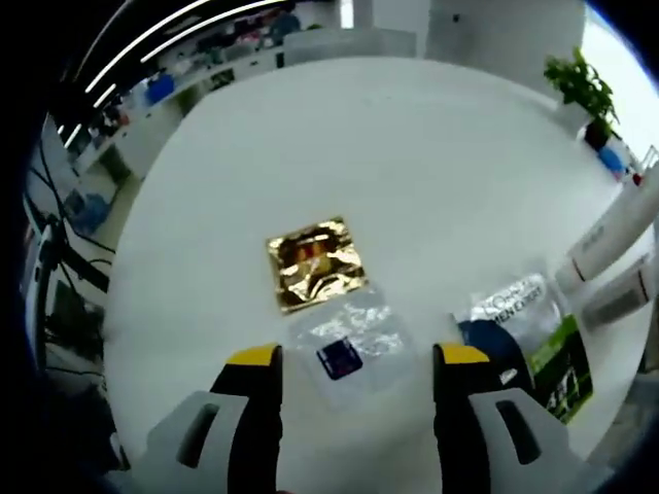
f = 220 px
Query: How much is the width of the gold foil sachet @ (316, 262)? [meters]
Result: 0.063 meters
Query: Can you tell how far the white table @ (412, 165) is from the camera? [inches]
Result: 8.2 inches
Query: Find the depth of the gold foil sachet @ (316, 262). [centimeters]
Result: 15.6 centimeters
